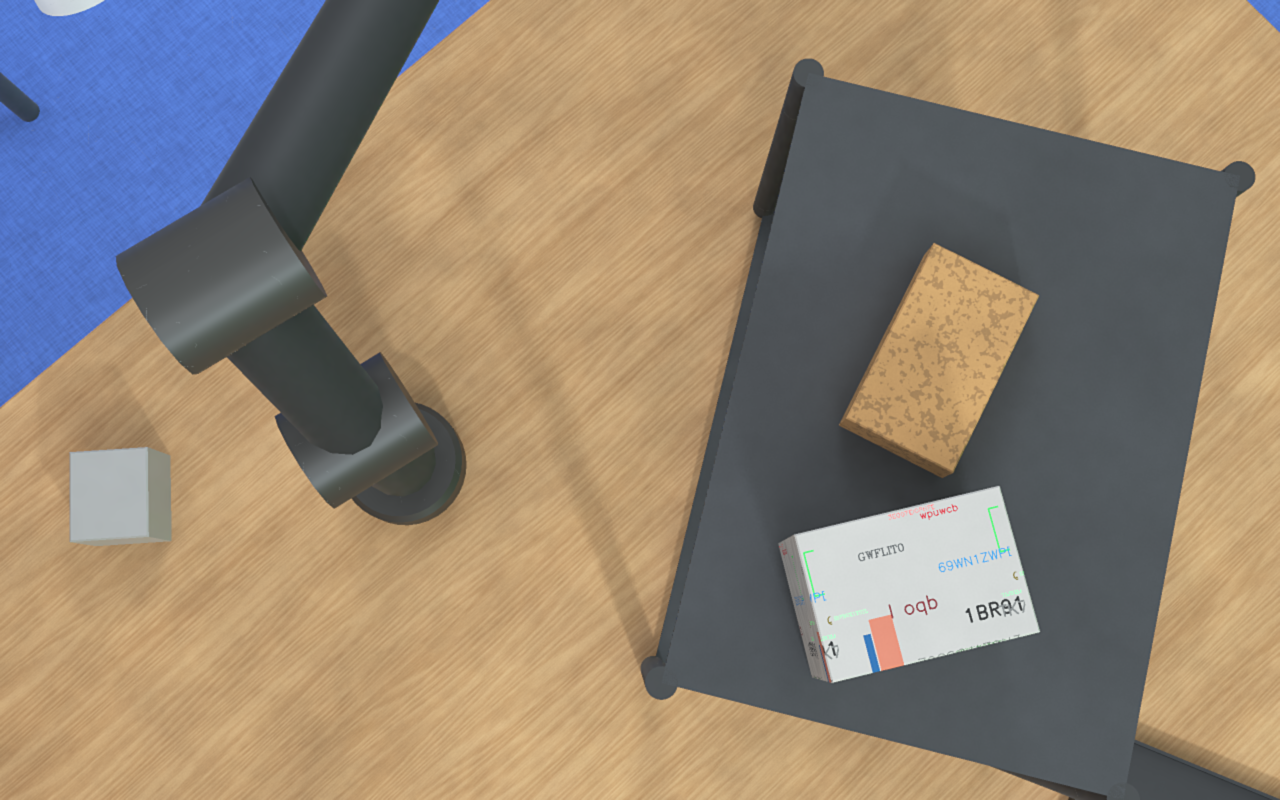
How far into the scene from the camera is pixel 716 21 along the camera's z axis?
41.41 inches

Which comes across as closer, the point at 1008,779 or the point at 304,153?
the point at 304,153

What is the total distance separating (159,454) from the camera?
0.972 m

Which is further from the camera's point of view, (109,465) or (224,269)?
(109,465)

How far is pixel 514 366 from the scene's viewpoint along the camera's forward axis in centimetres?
100.9

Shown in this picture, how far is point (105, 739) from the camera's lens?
965 mm

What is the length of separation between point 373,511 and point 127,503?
0.162m

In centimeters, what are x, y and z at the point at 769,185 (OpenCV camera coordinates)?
(8.8, -14.5, 95.4)

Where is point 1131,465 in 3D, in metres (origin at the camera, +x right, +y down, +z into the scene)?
(0.260, 0.035, 0.746)

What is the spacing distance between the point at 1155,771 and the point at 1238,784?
0.176 ft

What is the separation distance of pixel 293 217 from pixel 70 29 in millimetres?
1399

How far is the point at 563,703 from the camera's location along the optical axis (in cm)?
97.2

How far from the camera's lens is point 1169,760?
3.171 feet

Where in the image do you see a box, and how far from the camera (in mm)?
[939, 361], 727 mm

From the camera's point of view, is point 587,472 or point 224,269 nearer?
point 224,269

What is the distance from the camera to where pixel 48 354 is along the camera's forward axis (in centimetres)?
178.2

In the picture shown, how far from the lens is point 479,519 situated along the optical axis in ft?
3.253

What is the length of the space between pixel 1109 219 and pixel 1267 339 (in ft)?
1.060
